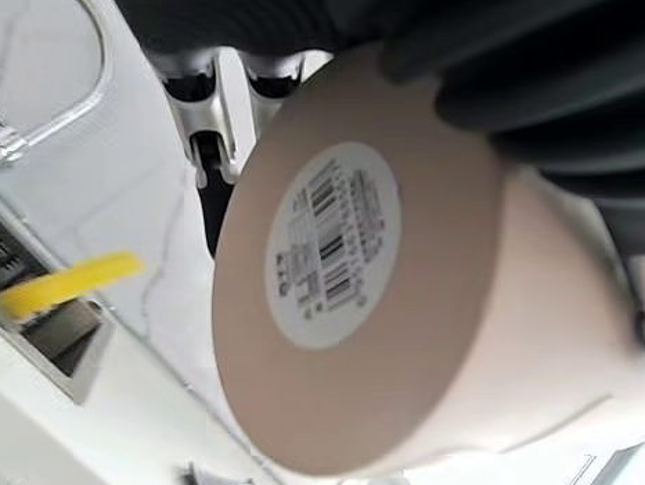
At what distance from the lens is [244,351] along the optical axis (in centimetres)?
9.1

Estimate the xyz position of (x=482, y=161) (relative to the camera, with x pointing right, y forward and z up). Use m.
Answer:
(0.022, 0.061, 0.011)

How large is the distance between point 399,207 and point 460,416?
0.109ft

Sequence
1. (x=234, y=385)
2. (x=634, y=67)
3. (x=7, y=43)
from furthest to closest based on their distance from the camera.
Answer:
1. (x=7, y=43)
2. (x=234, y=385)
3. (x=634, y=67)

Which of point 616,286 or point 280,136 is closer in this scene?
point 616,286

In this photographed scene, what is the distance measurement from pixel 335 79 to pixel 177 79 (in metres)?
0.048

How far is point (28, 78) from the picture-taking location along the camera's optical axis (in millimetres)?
797

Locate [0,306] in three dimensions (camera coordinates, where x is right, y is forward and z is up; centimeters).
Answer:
(-25.9, 36.2, -5.3)

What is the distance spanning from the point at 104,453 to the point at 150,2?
1.126 feet

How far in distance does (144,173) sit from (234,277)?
822mm

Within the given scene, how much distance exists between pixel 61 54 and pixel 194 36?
2.933 feet

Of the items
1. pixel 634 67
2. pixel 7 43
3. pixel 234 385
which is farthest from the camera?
pixel 7 43

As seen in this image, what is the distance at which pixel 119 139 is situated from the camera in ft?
2.749

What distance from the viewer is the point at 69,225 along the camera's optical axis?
2.632 ft

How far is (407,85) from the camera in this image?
0.236 ft

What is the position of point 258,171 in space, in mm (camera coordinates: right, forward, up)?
(-14, 99, 16)

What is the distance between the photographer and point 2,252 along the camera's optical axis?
633 millimetres

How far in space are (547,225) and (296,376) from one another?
0.049 metres

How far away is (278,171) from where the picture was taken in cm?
9.3

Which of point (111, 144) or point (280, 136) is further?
point (111, 144)

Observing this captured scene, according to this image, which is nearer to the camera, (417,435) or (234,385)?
(417,435)

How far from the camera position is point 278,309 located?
0.277 feet

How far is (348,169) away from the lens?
7.8 cm
